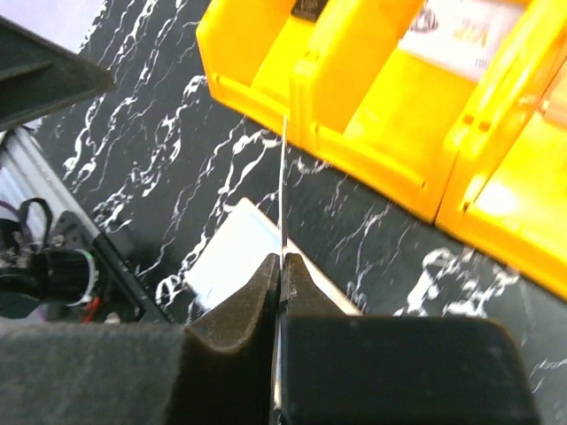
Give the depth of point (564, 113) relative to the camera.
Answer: Roughly 0.244 m.
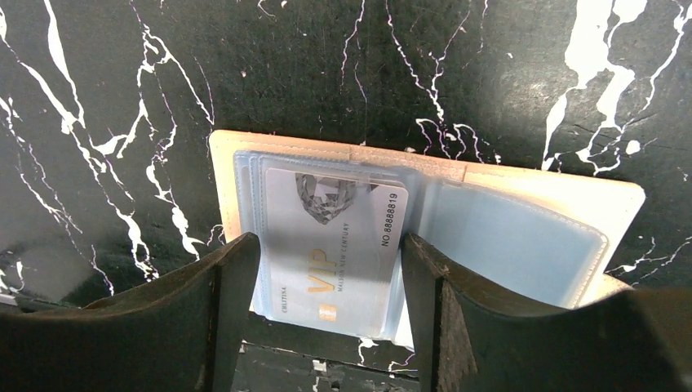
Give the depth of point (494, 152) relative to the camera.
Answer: Roughly 0.125 m.
